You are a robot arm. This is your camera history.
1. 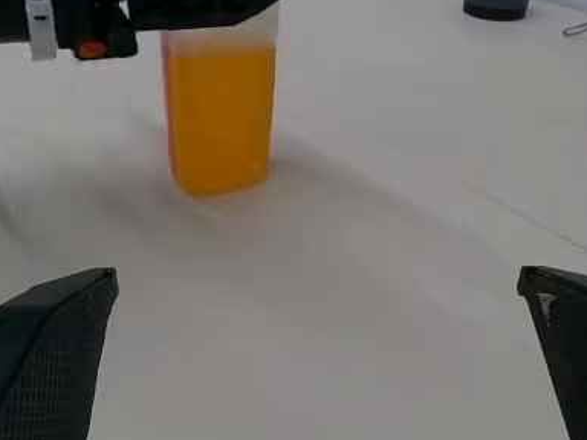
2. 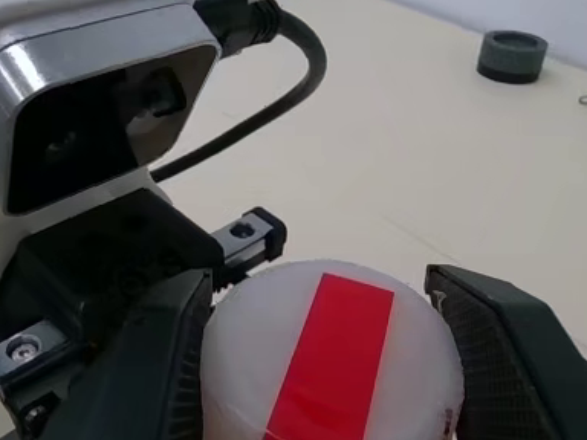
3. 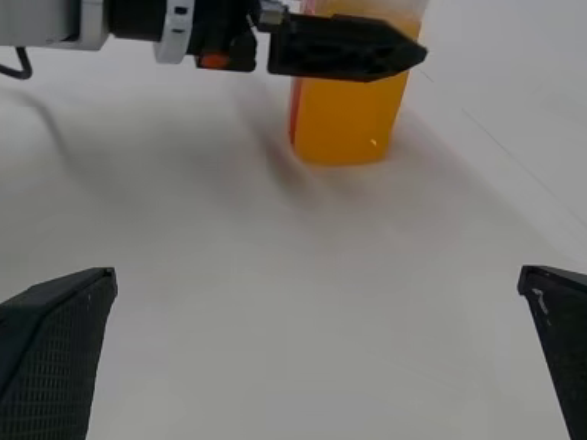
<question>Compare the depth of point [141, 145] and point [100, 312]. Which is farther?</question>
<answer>Of point [141, 145] and point [100, 312], the more remote from the camera is point [141, 145].</answer>
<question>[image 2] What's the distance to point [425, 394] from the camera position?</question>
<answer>Looking through the camera, point [425, 394] is about 7.9 cm away.</answer>
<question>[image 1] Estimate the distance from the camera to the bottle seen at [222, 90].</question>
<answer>The estimated depth of the bottle seen at [222, 90] from the camera is 33.2 cm.</answer>
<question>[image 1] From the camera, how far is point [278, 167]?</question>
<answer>Looking through the camera, point [278, 167] is about 39.5 cm away.</answer>
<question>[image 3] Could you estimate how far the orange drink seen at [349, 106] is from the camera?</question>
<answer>The depth of the orange drink seen at [349, 106] is 33.3 cm.</answer>
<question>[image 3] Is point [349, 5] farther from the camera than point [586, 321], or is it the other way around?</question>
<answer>Of the pair point [349, 5] and point [586, 321], the one farther out is point [349, 5].</answer>
